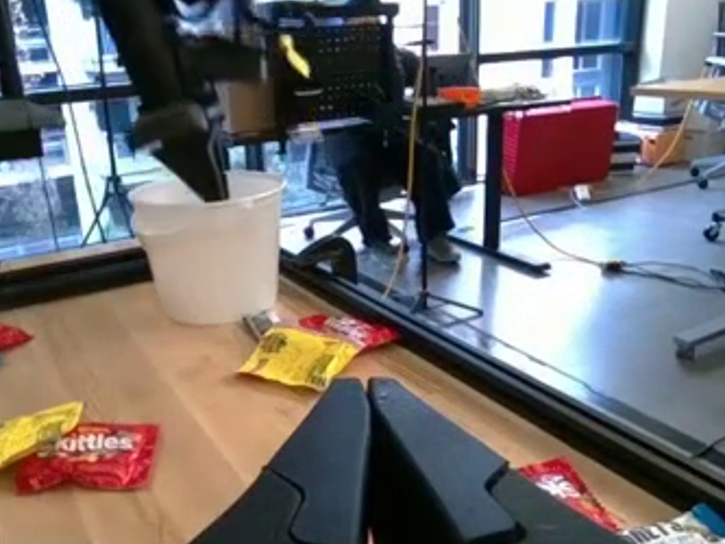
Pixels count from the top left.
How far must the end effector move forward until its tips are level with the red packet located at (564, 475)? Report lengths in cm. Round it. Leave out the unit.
24

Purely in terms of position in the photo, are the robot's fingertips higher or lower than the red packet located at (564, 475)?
higher

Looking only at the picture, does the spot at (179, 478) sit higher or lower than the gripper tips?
lower

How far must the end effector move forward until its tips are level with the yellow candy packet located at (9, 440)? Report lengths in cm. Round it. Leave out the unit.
29

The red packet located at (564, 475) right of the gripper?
yes

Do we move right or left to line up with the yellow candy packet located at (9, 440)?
left

